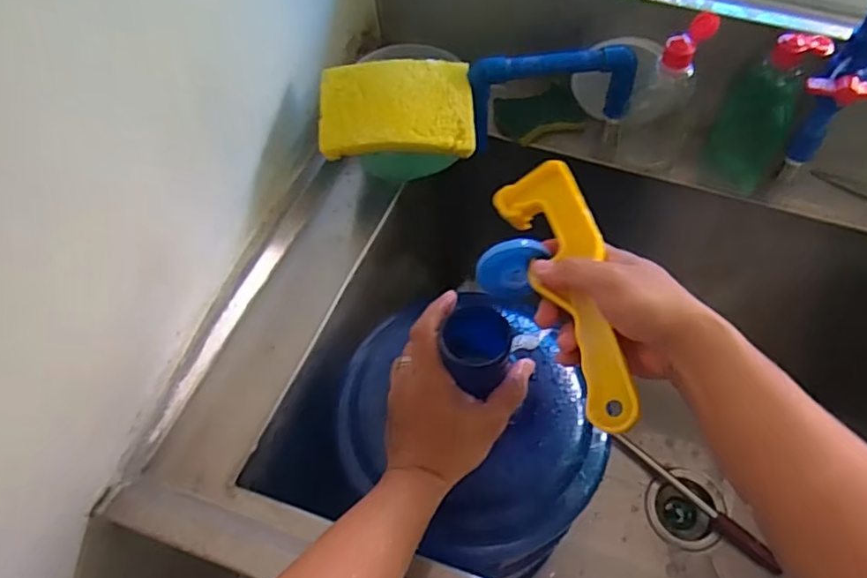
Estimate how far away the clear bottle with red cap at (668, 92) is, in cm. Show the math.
Edges: (705, 11), (639, 171)
True size ≈ 18.3 cm
Size in pixels = √((705 − 639)² + (171 − 11)²) = 173 px
Focal length ≈ 600 px
Distance from the camera = focal length × true size ÷ size in pixels = 600 × 18.3 ÷ 173 = 63.5 cm
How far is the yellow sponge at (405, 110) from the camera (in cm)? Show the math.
Edges: (319, 111), (473, 108)
True size ≈ 15.3 cm
Size in pixels = √((473 − 319)² + (111 − 108)²) = 154 px
Distance from the camera = focal length × true size ÷ size in pixels = 600 × 15.3 ÷ 154 = 59.6 cm
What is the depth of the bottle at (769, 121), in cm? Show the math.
Edges: (798, 32), (722, 188)
True size ≈ 18.6 cm
Size in pixels = √((798 − 722)² + (188 − 32)²) = 174 px
Distance from the camera = focal length × true size ÷ size in pixels = 600 × 18.6 ÷ 174 = 64.1 cm
